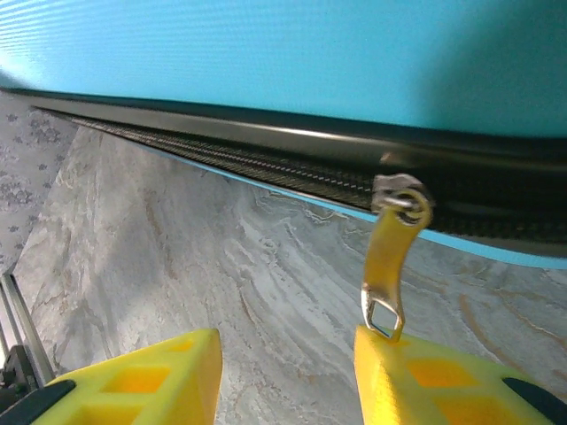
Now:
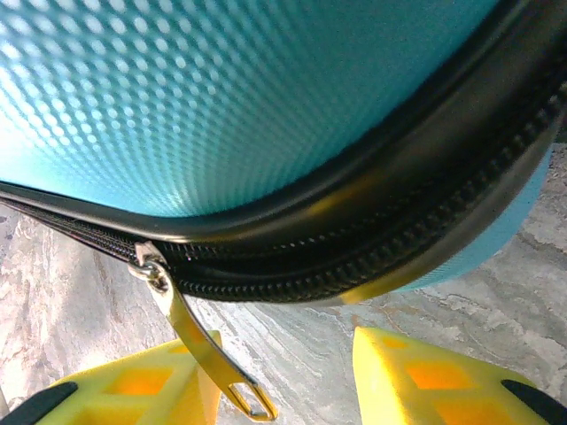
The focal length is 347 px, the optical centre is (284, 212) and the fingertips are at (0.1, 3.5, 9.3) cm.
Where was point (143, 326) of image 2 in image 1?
[203, 284]
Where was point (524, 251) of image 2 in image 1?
out of view
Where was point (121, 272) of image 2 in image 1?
[179, 229]
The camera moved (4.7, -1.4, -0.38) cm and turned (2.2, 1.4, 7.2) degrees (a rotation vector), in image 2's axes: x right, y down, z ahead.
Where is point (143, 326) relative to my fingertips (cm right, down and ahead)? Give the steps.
Match in image 1: (203, 284)
Lens distortion: small
Corrected for the turn = (203, 284) rotated by (-2.2, -1.4, -7.2) degrees = (204, 309)
Disparity in x = 204 − 143 = 61 px
Pixels from centre = 204 − 284 = -80 px
Depth = (focal length × move right − pixels from centre × move ahead) ÷ disparity = (347 × 4.7 − (-80) × (-0.38)) ÷ 61 = (1630.9 − 30.4) ÷ 61 = 1600.5 ÷ 61 = 26.2 cm
Right of the camera = (x − centre x) × depth ÷ focal length = (143 − 284) × 26.2 ÷ 347 = -10.6 cm
Down from the camera = (y − centre y) × depth ÷ focal length = (326 − 212) × 26.2 ÷ 347 = 8.6 cm
From the fingertips = (right, down, depth) − fingertips = (-10.6, 8.6, 26.2) − (0.1, 3.5, 9.3) = (-10.7, 5.1, 16.9) cm
Between the fingers? no
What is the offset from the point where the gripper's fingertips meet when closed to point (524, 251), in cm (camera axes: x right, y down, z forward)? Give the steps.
Match in image 1: out of view, so can't triangulate
Depth ≈ 12.0 cm
Right of the camera = (x − centre x) × depth ÷ focal length = (524 − 284) × 12.0 ÷ 347 = 8.3 cm
Down from the camera = (y − centre y) × depth ÷ focal length = (251 − 212) × 12.0 ÷ 347 = 1.3 cm
From the fingertips = (right, down, depth) − fingertips = (8.3, 1.3, 12.0) − (0.1, 3.5, 9.3) = (8.2, -2.2, 2.7) cm
Between the fingers? no
